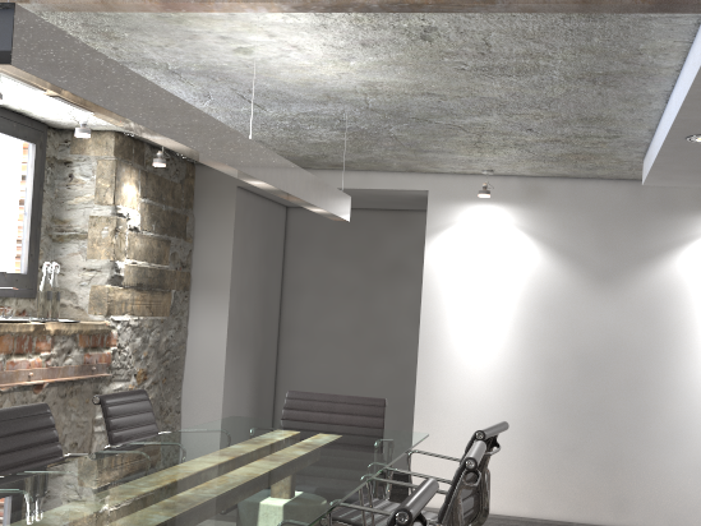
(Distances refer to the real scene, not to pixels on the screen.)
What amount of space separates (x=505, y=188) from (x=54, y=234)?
2.82 m

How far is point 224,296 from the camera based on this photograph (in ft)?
24.9

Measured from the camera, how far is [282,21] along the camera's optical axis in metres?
3.69

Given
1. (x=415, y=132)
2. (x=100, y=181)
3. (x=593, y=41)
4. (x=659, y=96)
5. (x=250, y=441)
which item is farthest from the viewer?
(x=100, y=181)

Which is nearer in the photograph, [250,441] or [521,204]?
[250,441]

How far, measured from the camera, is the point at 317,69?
14.5ft

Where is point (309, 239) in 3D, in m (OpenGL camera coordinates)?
(-0.32, 0.18, -8.89)

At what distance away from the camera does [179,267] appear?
24.2 ft

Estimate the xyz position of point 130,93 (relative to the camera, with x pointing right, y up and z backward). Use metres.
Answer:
(-0.50, 0.38, -2.57)

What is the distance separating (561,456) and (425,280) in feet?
4.57

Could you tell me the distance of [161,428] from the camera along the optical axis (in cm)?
722

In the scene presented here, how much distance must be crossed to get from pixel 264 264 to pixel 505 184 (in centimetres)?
204

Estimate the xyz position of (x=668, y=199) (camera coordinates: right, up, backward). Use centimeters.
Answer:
(195, 39, -707)

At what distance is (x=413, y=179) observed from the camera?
24.2 feet

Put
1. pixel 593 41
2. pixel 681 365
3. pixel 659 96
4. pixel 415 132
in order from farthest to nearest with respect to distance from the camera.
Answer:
pixel 681 365
pixel 415 132
pixel 659 96
pixel 593 41

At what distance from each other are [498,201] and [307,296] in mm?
2159

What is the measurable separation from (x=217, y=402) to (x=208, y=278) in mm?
835

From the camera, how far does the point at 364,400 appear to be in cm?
516

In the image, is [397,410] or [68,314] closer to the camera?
[68,314]

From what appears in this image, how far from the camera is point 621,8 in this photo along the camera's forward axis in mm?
3010

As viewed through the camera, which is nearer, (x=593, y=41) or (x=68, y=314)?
(x=593, y=41)

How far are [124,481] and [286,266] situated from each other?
5831 millimetres

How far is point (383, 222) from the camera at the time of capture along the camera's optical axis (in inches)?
346
